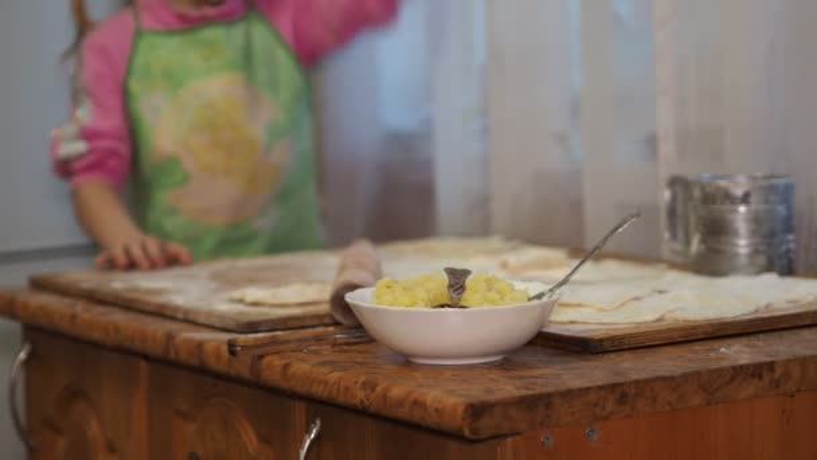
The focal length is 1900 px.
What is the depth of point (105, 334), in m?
1.874
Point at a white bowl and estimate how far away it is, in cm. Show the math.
Position in the image: (453, 328)
Edge pixels: (362, 323), (542, 326)
Apparent span = sqrt((542 - 362)**2 + (326 - 323)**2) = 180 px
Actual span ~ 14.5 cm
Depth = focal length * actual span / apparent span = 1900 * 14.5 / 180 = 153.1 cm
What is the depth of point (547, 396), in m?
1.443
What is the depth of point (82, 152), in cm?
255.9
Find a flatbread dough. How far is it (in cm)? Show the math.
Position in the image: (282, 295)
Edge pixels: (229, 297), (331, 292)
Apparent span = sqrt((331 - 229)**2 + (297 - 292)**2) = 102 px
Actual span ~ 9.9 cm
Depth = focal length * actual span / apparent span = 1900 * 9.9 / 102 = 184.4 cm
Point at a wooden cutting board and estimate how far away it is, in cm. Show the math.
Position in the image: (208, 289)
Edge pixels: (31, 284), (329, 281)
Apparent span = sqrt((329 - 31)**2 + (284 - 281)**2) = 298 px
Actual span ~ 31.6 cm
Depth = focal length * actual span / apparent span = 1900 * 31.6 / 298 = 201.5 cm
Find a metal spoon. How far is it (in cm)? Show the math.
Position in the image: (587, 256)
Edge pixels: (528, 299), (640, 211)
Apparent span = sqrt((640 - 528)**2 + (299 - 211)**2) = 142 px
Actual span ~ 12.3 cm
Depth = focal length * actual span / apparent span = 1900 * 12.3 / 142 = 164.6 cm
